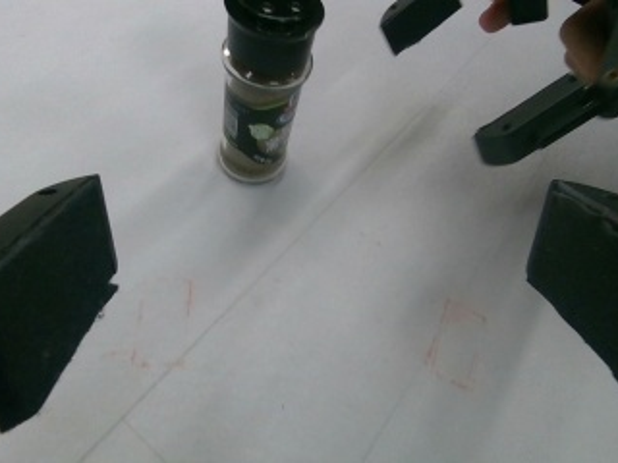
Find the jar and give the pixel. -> 267,99
